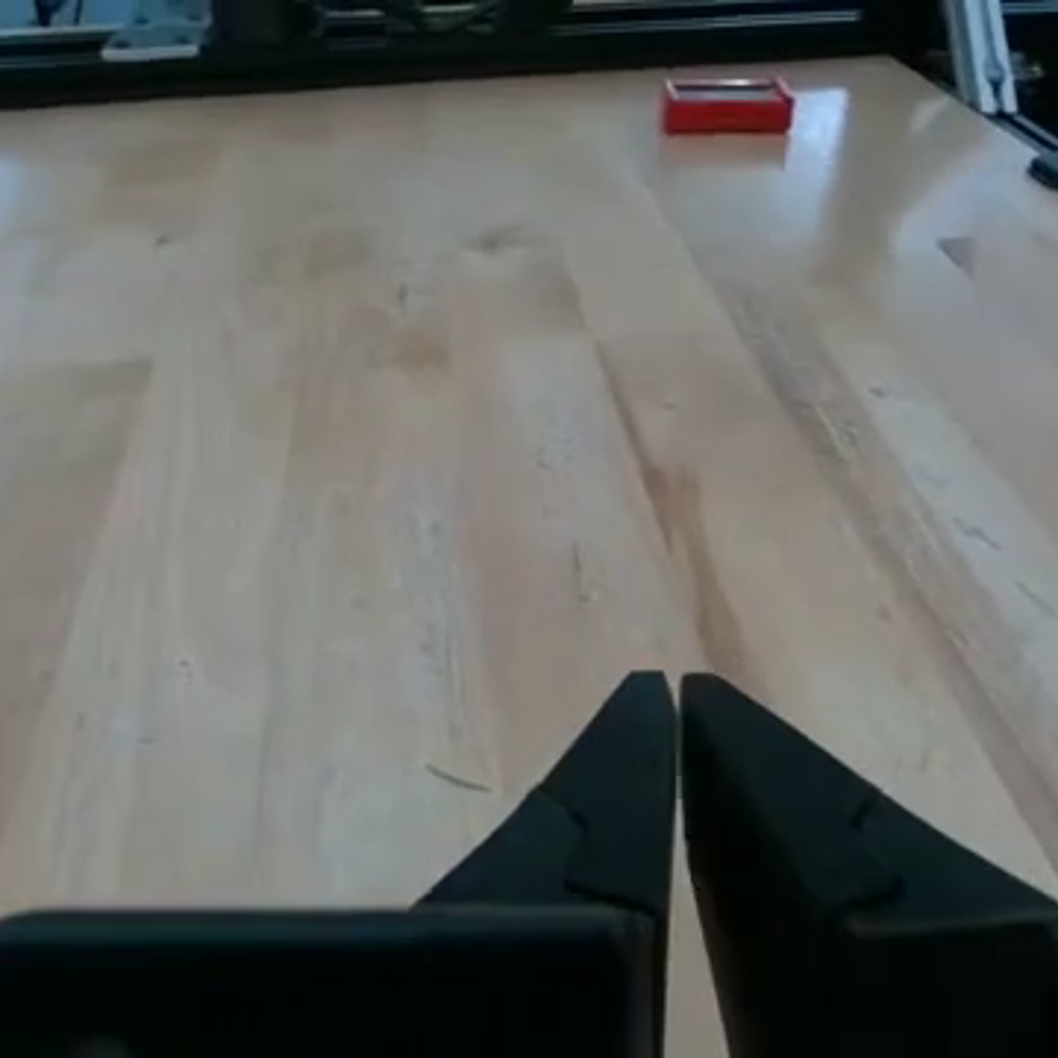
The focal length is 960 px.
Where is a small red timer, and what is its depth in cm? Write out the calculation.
Pixel: (745, 104)
Opposite edges: (665, 107), (792, 107)
Size in pixels = 792 - 665 = 127 px
True size ~ 5.9 cm
Depth = focal length * true size / size in pixels = 960 * 5.9 / 127 = 44.6 cm
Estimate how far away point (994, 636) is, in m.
0.21
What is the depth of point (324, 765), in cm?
18.4
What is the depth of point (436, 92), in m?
0.50
